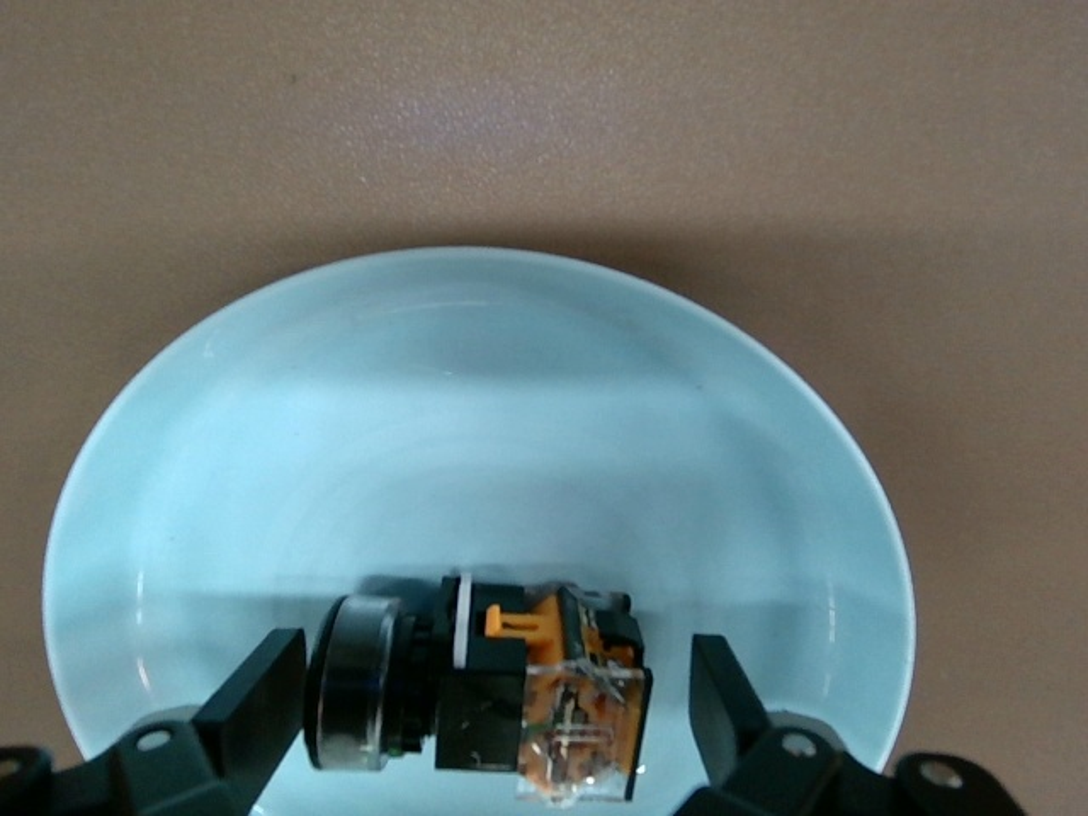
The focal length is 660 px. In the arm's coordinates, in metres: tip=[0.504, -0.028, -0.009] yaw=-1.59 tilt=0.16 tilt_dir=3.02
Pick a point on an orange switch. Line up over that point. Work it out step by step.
Orange switch: at (492, 696)
Spot straight below the gripper: (504, 650)
Offset right in the picture ≈ 0.000 m
Offset up in the picture ≈ 0.015 m (as if seen from straight overhead; perspective puts the point's pixel below the landing spot)
Picture right, in the arm's axes = (cos(yaw), sin(yaw)) = (cos(-1.59), sin(-1.59)) = (-0.019, -1.000)
Picture up, in the arm's axes = (-sin(yaw), cos(yaw)) = (1.000, -0.019)
Move = offset right × picture right + offset up × picture up = 0.000 × (-0.019, -1.000) + 0.015 × (1.000, -0.019) = (0.015, 0.000) m
Goal = tip + move = (0.504, -0.028) + (0.015, 0.000) = (0.519, -0.028) m
Distance to move = √(0.015² + 0.000²) = 0.015 m
Lined up to begin with (within 0.02 m)? 0.015 < 0.02, so yes
